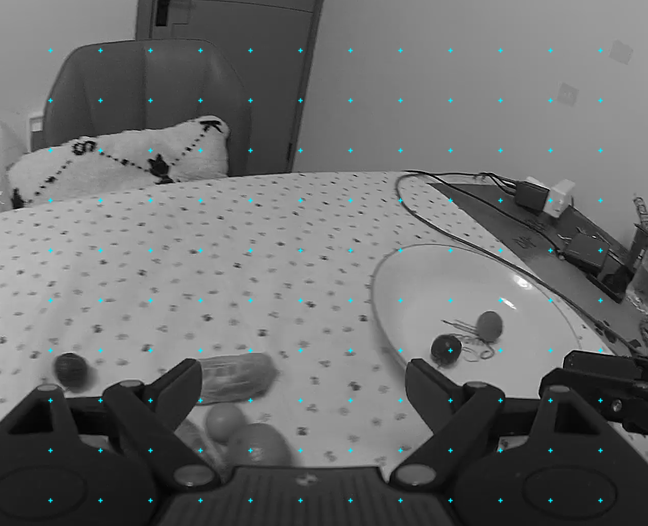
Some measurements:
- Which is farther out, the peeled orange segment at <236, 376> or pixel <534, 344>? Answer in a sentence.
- That would be pixel <534, 344>.
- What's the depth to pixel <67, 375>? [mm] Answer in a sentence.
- The camera is 197 mm from pixel <67, 375>.
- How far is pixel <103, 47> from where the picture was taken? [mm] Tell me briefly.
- 653 mm.
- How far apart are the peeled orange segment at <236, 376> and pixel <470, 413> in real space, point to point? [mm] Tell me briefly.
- Looks like 172 mm.
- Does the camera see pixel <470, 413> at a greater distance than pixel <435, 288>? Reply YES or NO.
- NO.
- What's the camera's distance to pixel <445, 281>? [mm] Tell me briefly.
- Looks like 369 mm.
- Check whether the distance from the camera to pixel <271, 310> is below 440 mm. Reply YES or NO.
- YES.
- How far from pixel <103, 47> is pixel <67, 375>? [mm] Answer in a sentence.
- I get 803 mm.
